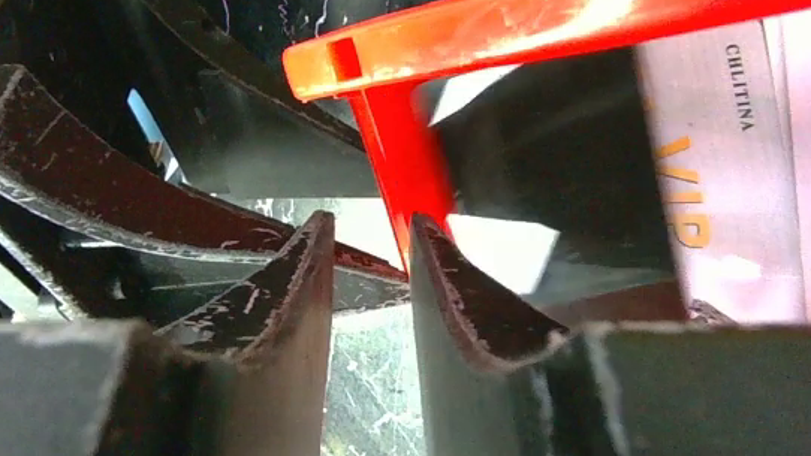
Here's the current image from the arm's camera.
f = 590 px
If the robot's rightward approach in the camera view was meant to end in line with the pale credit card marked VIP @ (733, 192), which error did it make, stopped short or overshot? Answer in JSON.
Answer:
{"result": "stopped short"}
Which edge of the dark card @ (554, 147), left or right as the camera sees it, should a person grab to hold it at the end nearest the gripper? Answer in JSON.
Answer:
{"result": "left"}
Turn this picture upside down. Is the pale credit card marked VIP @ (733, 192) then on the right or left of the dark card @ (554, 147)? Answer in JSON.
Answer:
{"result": "left"}
